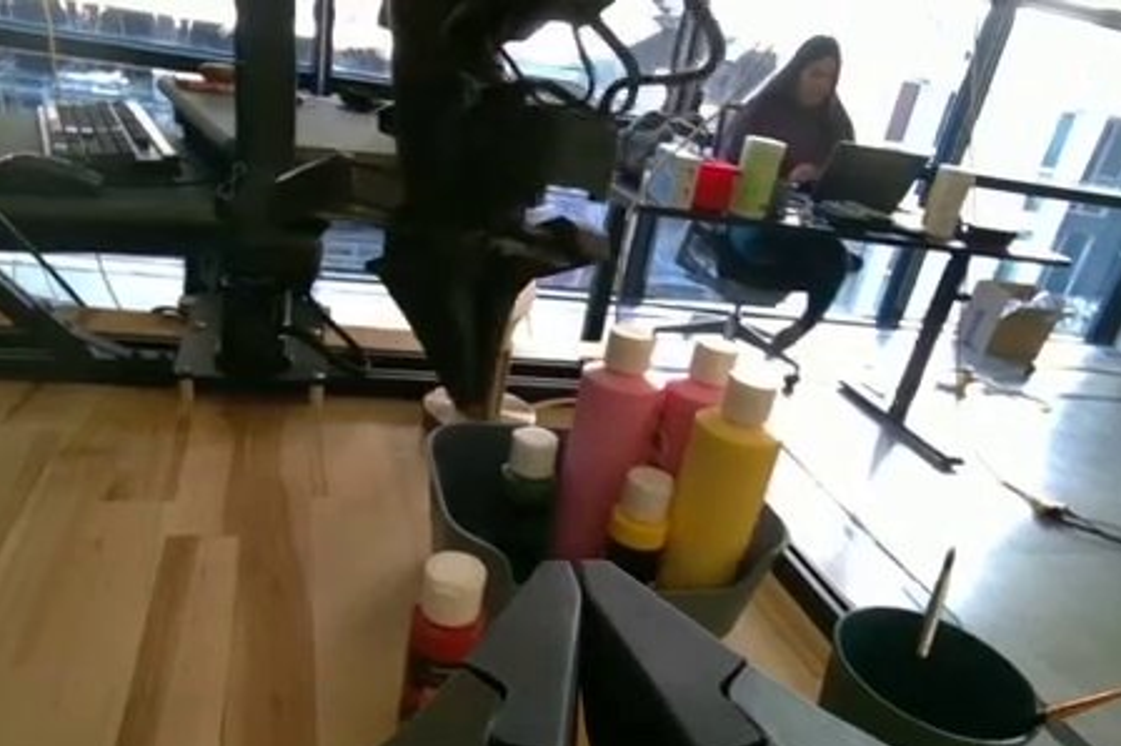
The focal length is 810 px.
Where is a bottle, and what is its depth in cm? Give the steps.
Position in the image: (731, 454)
Edges: (690, 589), (756, 373)
Apparent size = sqrt((756 - 690)**2 + (589 - 373)**2) = 226 px
Physical size ~ 12.9 cm
Distance from the camera = focal length * physical size / apparent size = 810 * 12.9 / 226 = 46.2 cm
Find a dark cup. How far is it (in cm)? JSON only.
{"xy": [949, 704], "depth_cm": 35.8}
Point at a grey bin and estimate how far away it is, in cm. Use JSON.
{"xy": [464, 441], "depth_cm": 52.8}
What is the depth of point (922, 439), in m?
3.083
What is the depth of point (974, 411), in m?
3.530
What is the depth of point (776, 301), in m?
2.990
